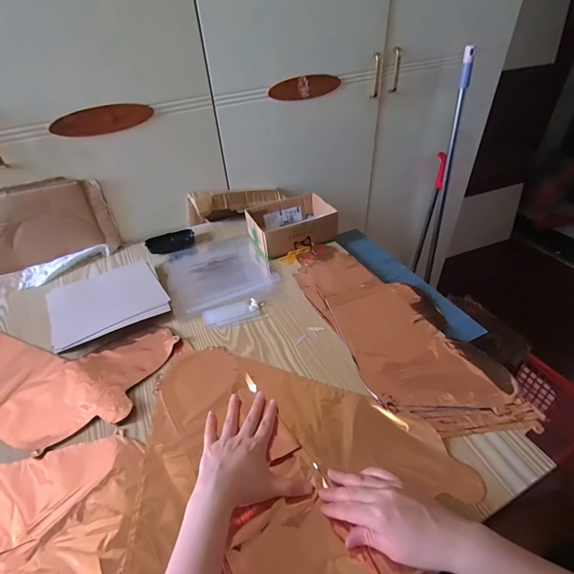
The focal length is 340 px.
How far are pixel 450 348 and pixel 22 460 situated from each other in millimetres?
646

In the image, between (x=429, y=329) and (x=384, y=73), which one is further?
(x=384, y=73)

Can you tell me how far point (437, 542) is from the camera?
0.32 meters

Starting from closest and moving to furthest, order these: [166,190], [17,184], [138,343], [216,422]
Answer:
[216,422] < [138,343] < [17,184] < [166,190]

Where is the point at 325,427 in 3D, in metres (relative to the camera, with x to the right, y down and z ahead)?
(0.053, 0.190, 0.461)

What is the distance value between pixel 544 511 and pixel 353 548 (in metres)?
0.59

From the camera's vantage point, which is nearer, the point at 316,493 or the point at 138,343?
the point at 316,493

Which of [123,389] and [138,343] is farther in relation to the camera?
[138,343]

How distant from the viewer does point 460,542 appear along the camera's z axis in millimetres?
317

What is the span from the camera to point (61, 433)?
18.74 inches

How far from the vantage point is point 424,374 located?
513mm

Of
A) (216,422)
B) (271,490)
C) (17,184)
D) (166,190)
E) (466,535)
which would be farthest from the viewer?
(166,190)

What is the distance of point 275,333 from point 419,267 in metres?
1.03

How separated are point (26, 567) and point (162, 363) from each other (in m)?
0.27

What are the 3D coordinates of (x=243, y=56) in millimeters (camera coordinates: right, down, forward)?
(-120, -626, 924)

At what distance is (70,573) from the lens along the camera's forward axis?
14.07 inches

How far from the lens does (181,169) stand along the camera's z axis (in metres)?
0.84

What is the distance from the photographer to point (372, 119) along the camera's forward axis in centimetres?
97.0

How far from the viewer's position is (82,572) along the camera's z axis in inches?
13.98

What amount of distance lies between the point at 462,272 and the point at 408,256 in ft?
3.73

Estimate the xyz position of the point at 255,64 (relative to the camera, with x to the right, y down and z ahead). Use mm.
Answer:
(-87, -615, 939)

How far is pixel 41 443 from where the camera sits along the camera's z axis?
0.47m

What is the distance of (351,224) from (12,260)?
956 mm
